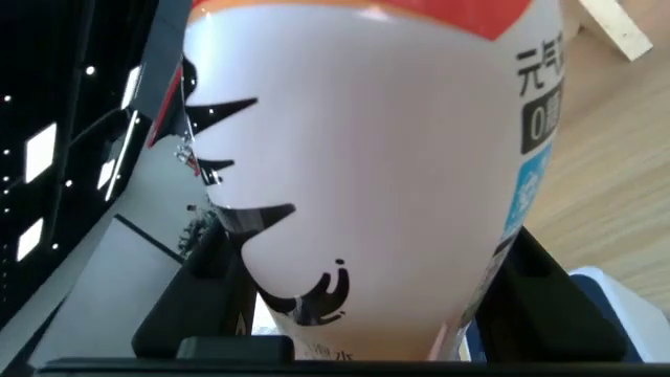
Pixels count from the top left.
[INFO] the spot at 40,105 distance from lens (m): 3.05
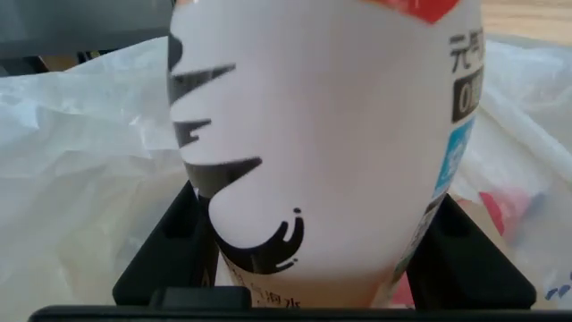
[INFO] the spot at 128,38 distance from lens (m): 0.28
